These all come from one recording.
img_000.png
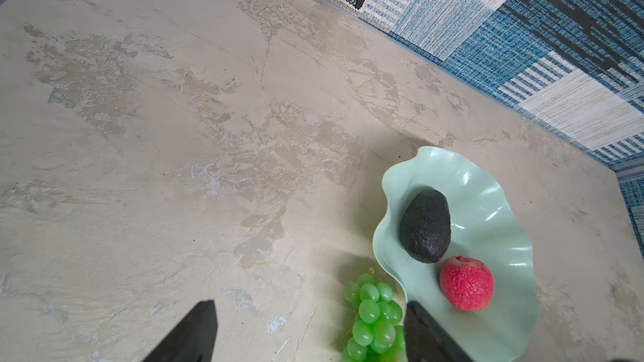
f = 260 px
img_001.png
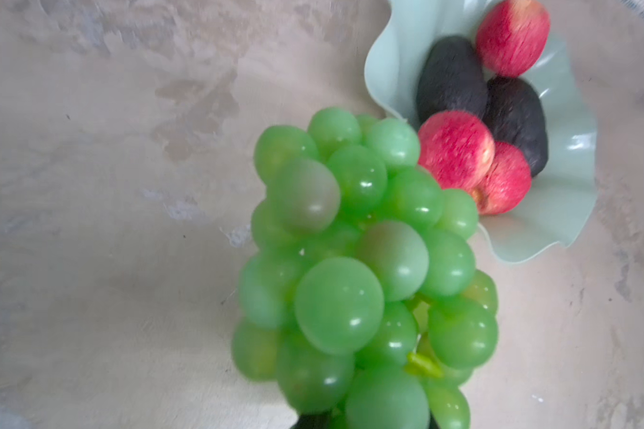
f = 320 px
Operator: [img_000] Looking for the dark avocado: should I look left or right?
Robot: right
